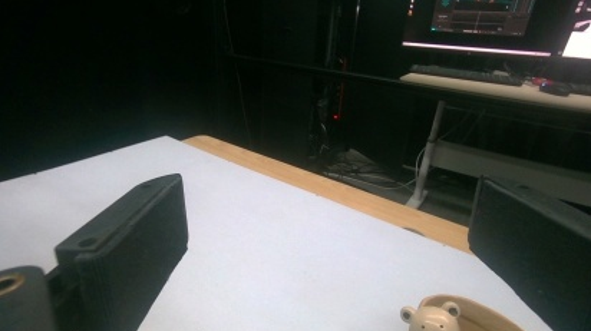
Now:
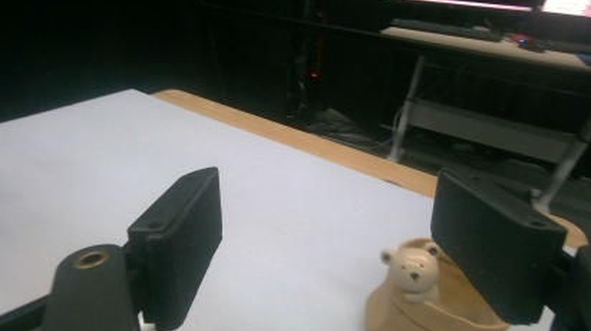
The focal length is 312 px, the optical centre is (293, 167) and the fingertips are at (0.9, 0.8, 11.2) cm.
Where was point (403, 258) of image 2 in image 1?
[423, 317]
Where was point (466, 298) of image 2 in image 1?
out of view
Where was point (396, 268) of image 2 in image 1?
[416, 327]
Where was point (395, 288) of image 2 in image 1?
out of view
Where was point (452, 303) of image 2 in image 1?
out of view
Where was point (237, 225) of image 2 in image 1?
[257, 272]
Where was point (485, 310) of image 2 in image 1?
out of view
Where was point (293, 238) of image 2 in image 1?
[313, 287]
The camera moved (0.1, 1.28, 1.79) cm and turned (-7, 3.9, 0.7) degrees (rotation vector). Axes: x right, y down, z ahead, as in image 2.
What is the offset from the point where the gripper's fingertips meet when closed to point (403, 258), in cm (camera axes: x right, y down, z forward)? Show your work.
Same point in image 1: (423, 317)
Lens distortion: small, but there's too little parallax to triangulate reliably
Depth by eye: about 18.5 cm
Right of the camera = (x - centre x) * depth / focal length = (403 - 293) * 18.5 / 312 = 6.5 cm
Down from the camera = (y - centre y) * depth / focal length = (258 - 167) * 18.5 / 312 = 5.4 cm
From the fingertips = (right, down, depth) - fingertips = (6.5, 5.4, 18.5) - (0.9, 0.8, 11.2) = (5.6, 4.6, 7.3) cm
If I closed now, would that point be between the fingertips? no
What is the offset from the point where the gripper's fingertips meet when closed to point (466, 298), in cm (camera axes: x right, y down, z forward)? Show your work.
Same point in image 1: out of view, so can't triangulate
Depth by eye: about 22.5 cm
Right of the camera: about 12.7 cm
Down from the camera: about 9.6 cm
From the fingertips = (right, down, depth) - fingertips = (12.7, 9.6, 22.5) - (0.9, 0.8, 11.2) = (11.8, 8.8, 11.3) cm
If I closed now, would that point be between the fingertips? no
